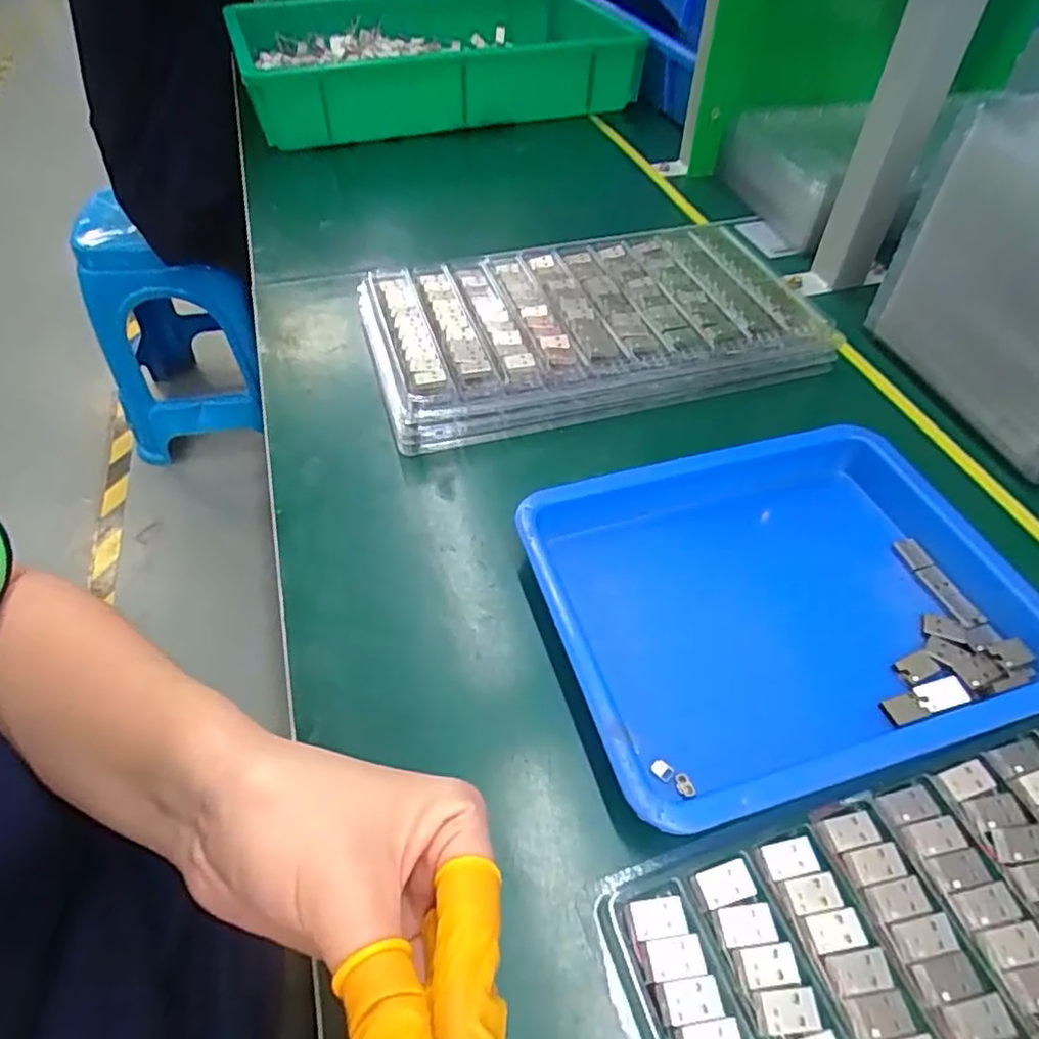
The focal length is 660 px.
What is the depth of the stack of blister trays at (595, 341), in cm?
45.8
